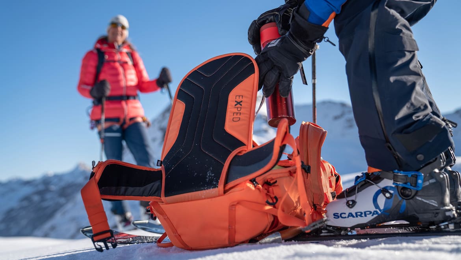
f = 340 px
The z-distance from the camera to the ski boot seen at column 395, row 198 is 75 centimeters.
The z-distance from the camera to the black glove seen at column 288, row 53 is 89 centimeters.
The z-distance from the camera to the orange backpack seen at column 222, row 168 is 74 centimeters.
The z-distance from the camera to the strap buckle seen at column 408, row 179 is 74 centimeters.
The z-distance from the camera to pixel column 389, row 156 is 74 centimeters.
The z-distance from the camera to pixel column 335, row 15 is 84 centimeters.
